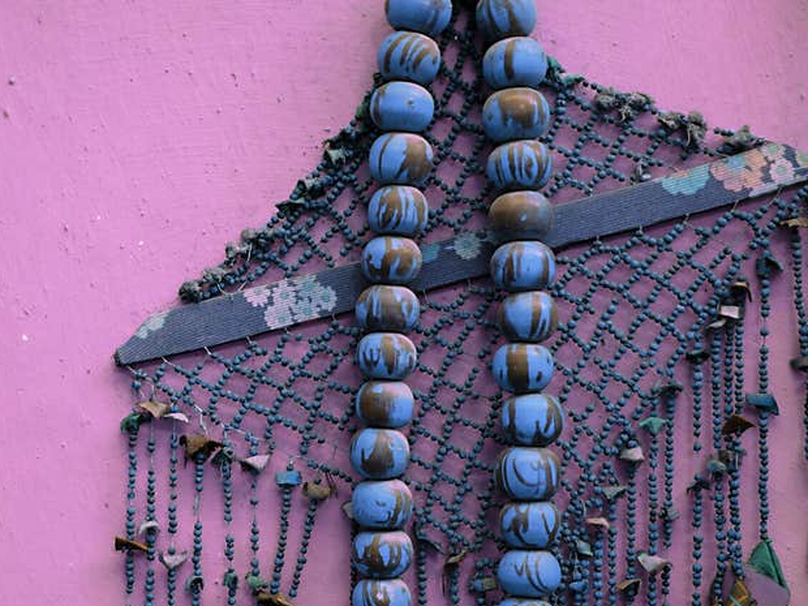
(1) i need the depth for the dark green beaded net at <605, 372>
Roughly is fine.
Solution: Approximately 807 mm.
